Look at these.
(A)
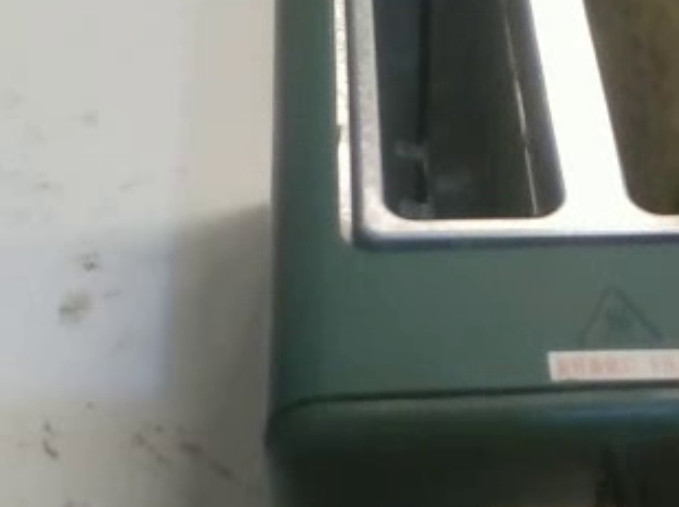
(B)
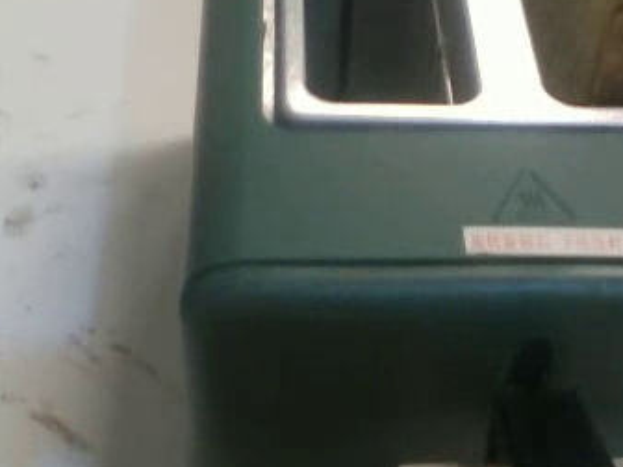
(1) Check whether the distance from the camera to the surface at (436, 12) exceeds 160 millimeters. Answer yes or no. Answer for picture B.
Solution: Yes.
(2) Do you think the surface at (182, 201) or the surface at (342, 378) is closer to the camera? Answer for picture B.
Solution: The surface at (342, 378).
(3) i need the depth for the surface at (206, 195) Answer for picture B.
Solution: About 203 millimeters.
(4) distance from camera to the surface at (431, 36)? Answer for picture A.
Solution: About 376 millimeters.
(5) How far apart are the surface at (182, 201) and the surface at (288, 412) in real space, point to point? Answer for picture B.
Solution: About 219 millimeters.
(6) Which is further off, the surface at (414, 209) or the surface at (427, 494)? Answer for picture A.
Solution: The surface at (414, 209).
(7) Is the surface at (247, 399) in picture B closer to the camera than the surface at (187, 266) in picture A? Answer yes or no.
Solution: Yes.
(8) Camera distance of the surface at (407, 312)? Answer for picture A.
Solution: About 234 millimeters.
